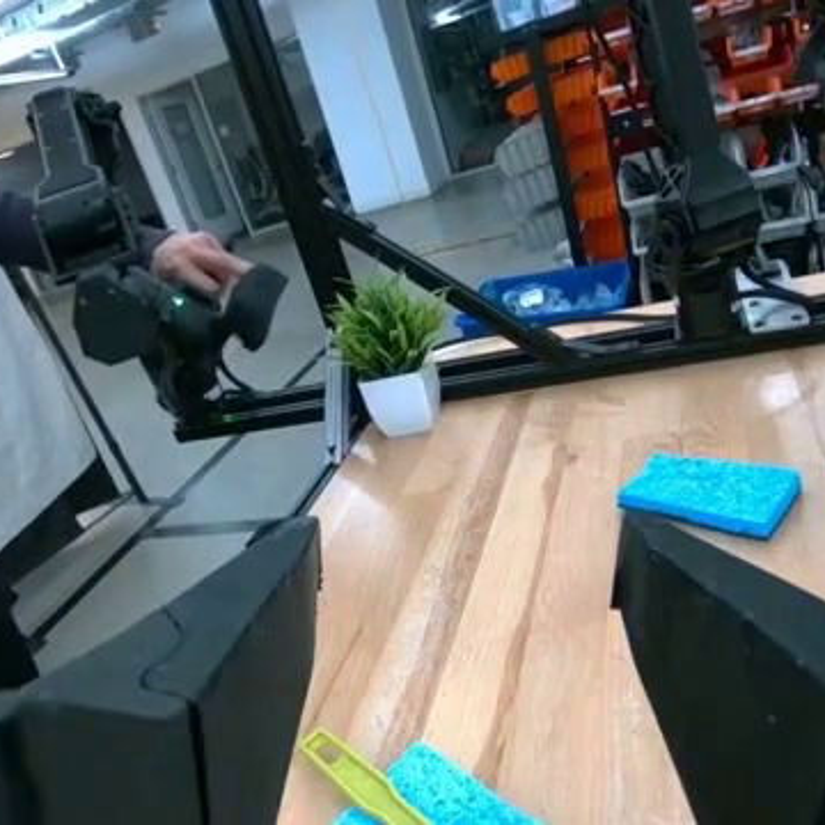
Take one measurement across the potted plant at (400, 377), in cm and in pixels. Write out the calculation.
Real size ~ 15.7 cm
Opposite edges: (381, 279), (412, 434)
Size in the image = sqrt((412 - 381)**2 + (434 - 279)**2) = 158 px
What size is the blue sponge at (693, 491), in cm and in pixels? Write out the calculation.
Real size ~ 10.4 cm
Opposite edges: (630, 482), (791, 505)
Size in the image = sqrt((791 - 630)**2 + (505 - 482)**2) = 163 px
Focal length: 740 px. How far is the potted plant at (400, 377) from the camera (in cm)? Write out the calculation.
Distance from the camera = focal length * real size / size in the image = 740 * 15.7 / 158 = 73.5 cm
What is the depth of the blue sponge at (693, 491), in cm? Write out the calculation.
Distance from the camera = focal length * real size / size in the image = 740 * 10.4 / 163 = 47.2 cm
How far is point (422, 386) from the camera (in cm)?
72.5
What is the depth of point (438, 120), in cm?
560.3
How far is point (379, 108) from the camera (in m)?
5.594
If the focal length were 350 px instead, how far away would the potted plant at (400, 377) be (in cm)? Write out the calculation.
Distance from the camera = focal length * real size / size in the image = 350 * 15.7 / 158 = 34.8 cm
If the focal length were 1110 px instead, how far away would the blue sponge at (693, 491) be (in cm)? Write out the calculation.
Distance from the camera = focal length * real size / size in the image = 1110 * 10.4 / 163 = 70.8 cm
